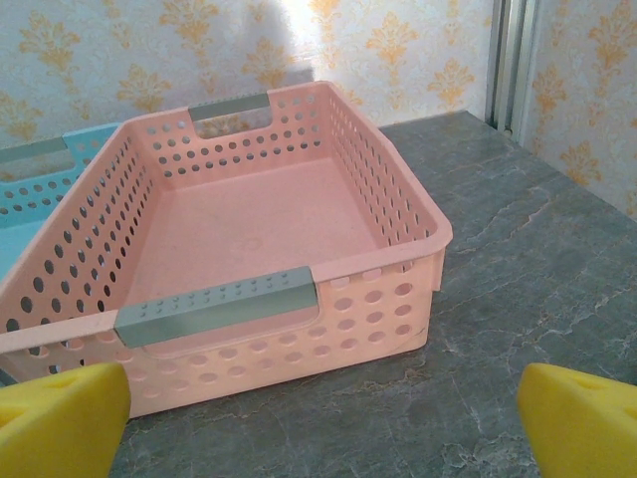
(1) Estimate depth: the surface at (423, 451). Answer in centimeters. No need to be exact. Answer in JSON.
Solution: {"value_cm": 18}
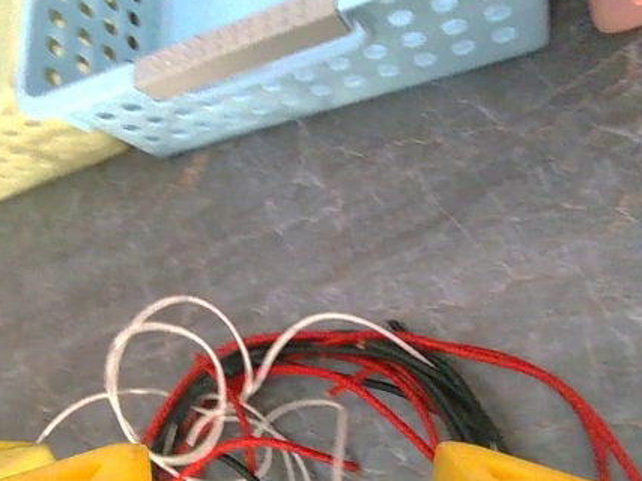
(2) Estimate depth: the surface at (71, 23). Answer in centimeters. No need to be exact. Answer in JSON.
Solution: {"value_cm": 27}
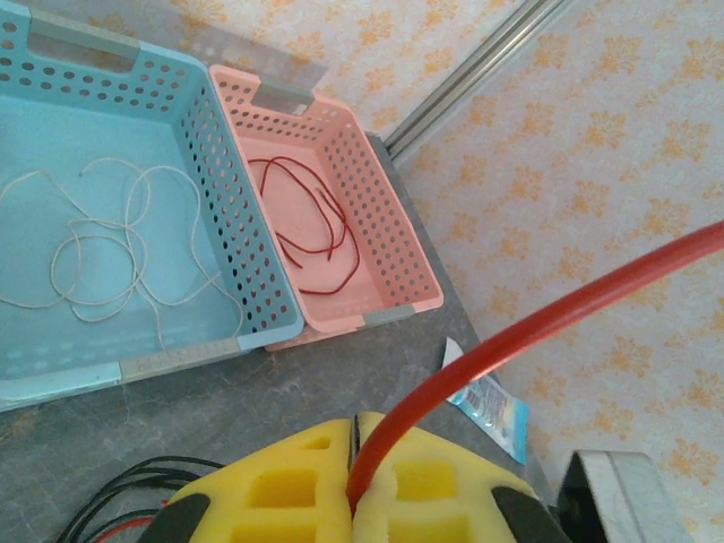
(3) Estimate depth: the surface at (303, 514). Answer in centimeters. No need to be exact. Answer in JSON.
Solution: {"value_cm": 6}
